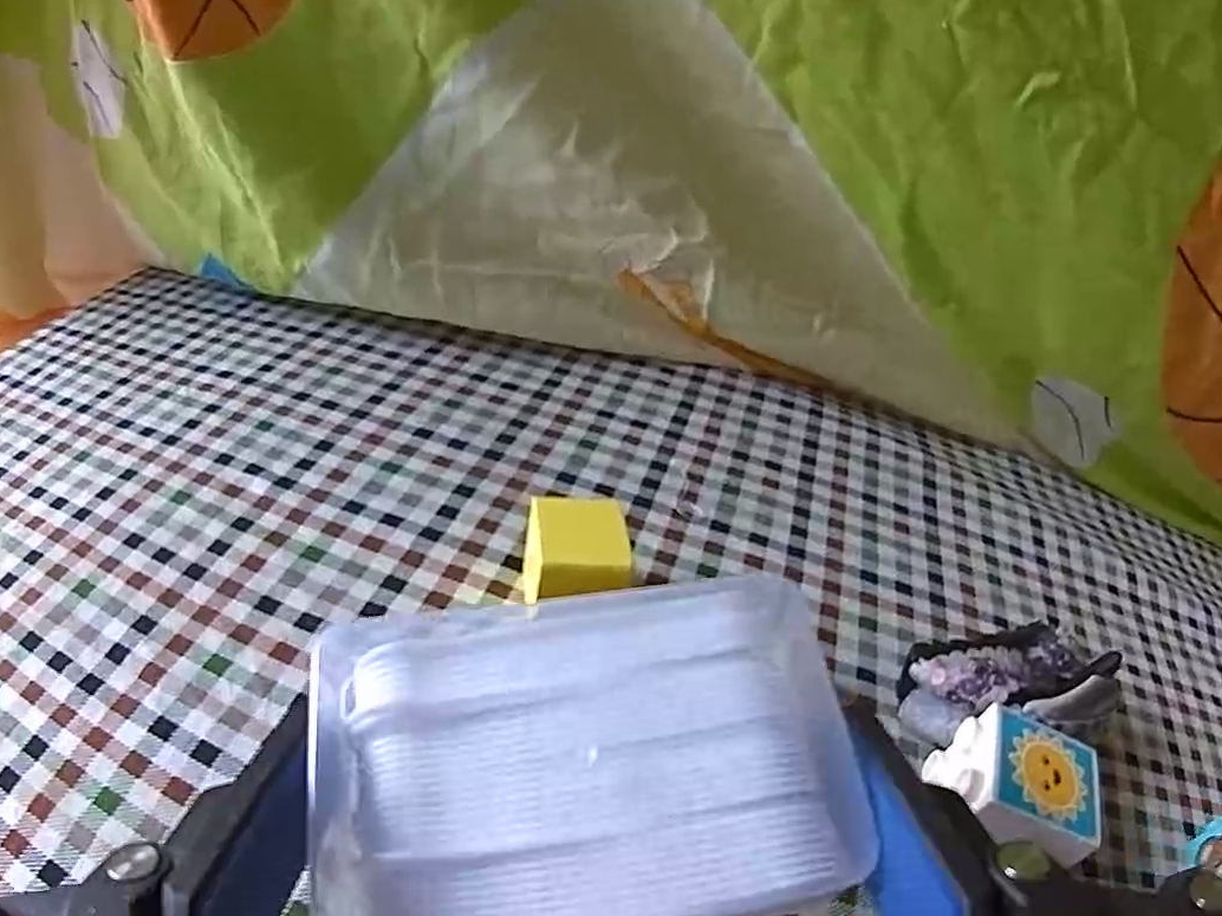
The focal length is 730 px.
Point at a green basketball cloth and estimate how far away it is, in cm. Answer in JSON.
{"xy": [838, 69], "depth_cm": 21.5}
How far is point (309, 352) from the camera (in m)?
0.30
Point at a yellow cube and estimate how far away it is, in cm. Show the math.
Pixel: (578, 547)
Endpoints: (525, 550), (630, 550)
Size in the image = 630 - 525 = 105 px
Real size ≈ 2.7 cm
Depth = focal length × real size / size in the image = 730 × 2.7 / 105 = 18.8 cm
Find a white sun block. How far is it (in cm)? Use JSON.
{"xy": [1033, 780], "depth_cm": 14.0}
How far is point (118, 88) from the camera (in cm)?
25.1
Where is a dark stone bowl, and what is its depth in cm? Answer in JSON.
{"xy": [1015, 680], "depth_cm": 16.7}
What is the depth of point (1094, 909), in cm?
5.6
